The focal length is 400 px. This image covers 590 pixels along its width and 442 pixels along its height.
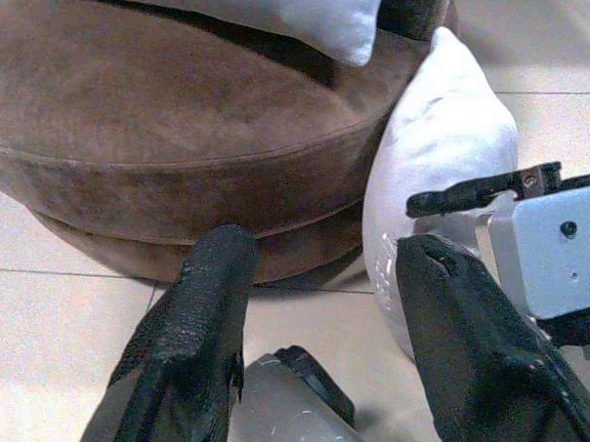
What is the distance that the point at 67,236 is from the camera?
2.020ft

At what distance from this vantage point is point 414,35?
46.4 cm

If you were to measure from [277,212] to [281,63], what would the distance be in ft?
0.53

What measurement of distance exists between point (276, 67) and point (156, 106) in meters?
0.12

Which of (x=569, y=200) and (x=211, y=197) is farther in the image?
(x=211, y=197)

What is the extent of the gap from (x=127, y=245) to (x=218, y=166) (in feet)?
0.72

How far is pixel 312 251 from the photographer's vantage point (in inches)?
23.46

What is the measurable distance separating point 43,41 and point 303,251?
1.324 feet

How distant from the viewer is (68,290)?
696 millimetres

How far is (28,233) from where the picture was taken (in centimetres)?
77.7

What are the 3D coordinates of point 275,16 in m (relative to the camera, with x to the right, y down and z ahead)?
(-0.017, -0.180, 0.346)

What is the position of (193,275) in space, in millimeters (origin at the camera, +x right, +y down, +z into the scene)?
(-19, 10, 74)

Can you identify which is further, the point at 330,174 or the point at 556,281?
the point at 330,174

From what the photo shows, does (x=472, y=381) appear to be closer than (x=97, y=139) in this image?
Yes

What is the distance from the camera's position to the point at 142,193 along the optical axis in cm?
41.4

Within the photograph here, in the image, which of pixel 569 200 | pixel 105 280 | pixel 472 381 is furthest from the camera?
pixel 105 280

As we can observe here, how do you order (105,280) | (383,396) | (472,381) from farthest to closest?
(105,280) > (383,396) > (472,381)

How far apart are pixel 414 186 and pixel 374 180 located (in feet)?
0.25

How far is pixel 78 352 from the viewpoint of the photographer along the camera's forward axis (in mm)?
628

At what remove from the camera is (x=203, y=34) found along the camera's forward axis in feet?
1.34

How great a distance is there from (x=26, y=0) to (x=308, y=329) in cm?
57.1

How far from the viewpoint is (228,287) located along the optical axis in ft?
0.24

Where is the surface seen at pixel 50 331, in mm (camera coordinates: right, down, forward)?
(-405, 183, 654)
